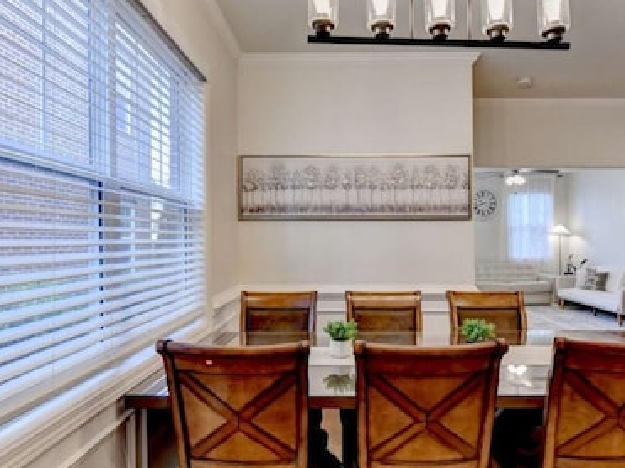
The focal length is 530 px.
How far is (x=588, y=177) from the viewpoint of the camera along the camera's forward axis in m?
9.52

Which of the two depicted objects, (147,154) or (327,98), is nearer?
(147,154)

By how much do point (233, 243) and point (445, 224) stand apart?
1.55 metres

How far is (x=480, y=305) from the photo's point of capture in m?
2.84

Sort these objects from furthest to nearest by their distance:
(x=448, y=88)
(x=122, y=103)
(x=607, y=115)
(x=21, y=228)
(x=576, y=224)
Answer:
(x=576, y=224) > (x=607, y=115) > (x=448, y=88) > (x=122, y=103) > (x=21, y=228)

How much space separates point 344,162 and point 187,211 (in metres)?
1.42

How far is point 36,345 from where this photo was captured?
4.72 ft

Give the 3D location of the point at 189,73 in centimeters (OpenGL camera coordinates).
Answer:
(-63, 84, -284)

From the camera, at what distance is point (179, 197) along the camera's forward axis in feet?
8.89

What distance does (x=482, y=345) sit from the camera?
59.3 inches

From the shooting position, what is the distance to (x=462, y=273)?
3.80m

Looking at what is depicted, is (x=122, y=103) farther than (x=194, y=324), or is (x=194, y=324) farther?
(x=194, y=324)

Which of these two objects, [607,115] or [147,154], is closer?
[147,154]

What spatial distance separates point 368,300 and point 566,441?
1.43 metres

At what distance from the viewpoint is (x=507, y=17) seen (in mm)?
2011

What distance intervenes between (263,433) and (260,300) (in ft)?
4.54

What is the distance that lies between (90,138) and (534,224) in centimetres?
992

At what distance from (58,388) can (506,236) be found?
994 centimetres

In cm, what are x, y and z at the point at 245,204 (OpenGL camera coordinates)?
(-48, 21, -397)

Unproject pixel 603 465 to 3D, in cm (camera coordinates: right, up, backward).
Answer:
(95, -75, -162)

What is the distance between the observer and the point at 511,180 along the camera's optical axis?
947 cm

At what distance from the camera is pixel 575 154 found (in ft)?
16.2

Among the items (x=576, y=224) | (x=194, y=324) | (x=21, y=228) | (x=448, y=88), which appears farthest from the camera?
(x=576, y=224)
